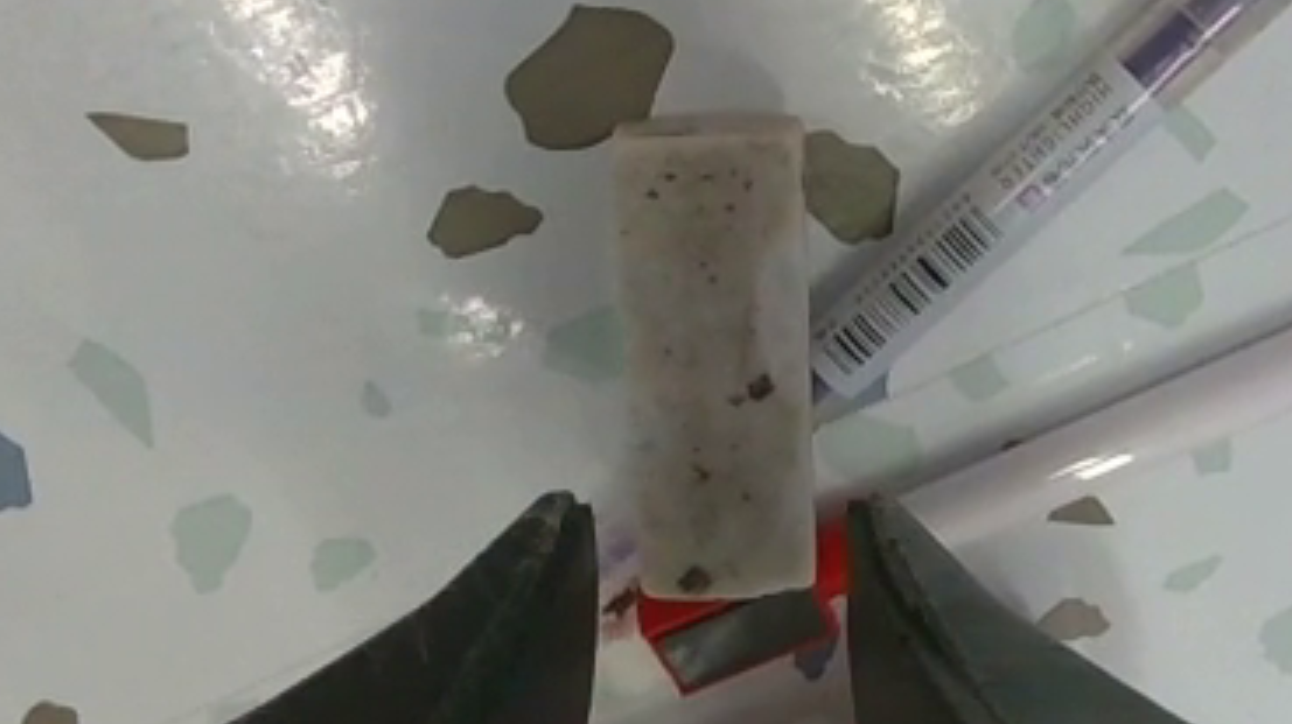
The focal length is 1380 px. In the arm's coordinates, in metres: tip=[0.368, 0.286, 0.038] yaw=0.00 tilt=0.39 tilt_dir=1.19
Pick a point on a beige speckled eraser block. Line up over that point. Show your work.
Beige speckled eraser block: pixel (712, 243)
Spot straight below the gripper: (714, 496)
Error right in the picture ≈ 0.001 m
Error up in the picture ≈ 0.026 m
Picture right, in the arm's axes = (cos(yaw), sin(yaw)) = (cos(0.00), sin(0.00)) = (1.000, 0.000)
Picture up, in the arm's axes = (-sin(yaw), cos(yaw)) = (0.000, 1.000)
Move = error right * picture right + error up * picture up = 0.001 * (1.000, 0.000) + 0.026 * (0.000, 1.000) = (0.001, 0.026) m
Goal = tip + move = (0.368, 0.286) + (0.001, 0.026) = (0.369, 0.312) m
Length of the move = sqrt(0.001^2 + 0.026^2) = 0.026 m
Lined up before the move (within 0.02 m)? 0.026 >= 0.02, so no
